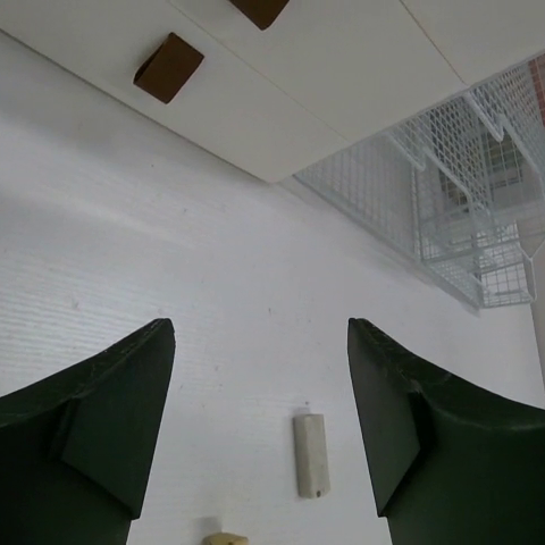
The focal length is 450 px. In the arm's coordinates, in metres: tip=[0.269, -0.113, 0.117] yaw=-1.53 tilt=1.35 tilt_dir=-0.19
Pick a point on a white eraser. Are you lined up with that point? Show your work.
White eraser: pixel (310, 442)
Going straight down, the gripper lands at: (103, 367)
Offset right in the picture ≈ 0.152 m
Offset up in the picture ≈ -0.036 m
Picture right, in the arm's axes = (cos(yaw), sin(yaw)) = (cos(-1.53), sin(-1.53)) = (0.041, -0.999)
Picture up, in the arm's axes = (-sin(yaw), cos(yaw)) = (0.999, 0.041)
Move = offset right × picture right + offset up × picture up = 0.152 × (0.041, -0.999) + (-0.036) × (0.999, 0.041) = (-0.030, -0.153) m
New position = tip + move = (0.269, -0.113) + (-0.030, -0.153) = (0.239, -0.266) m
Length of the move = √((-0.030)² + (-0.153)²) = 0.156 m
Lined up (within 0.02 m)? 0.156 ≥ 0.02, so no
